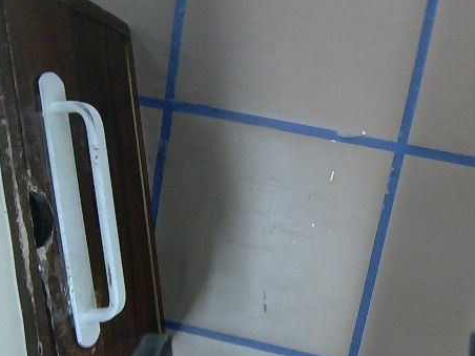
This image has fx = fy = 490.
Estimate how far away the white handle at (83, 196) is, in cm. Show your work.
Real span: about 16.0 cm
Edge pixels: (70, 101), (101, 321)
Apparent span = sqrt((101 - 70)^2 + (321 - 101)^2) = 222 px
Depth = focal length * real span / apparent span = 490 * 16.0 / 222 = 35.3 cm
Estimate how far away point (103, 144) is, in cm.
35.3
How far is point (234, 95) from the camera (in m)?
0.49
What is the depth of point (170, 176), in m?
0.51
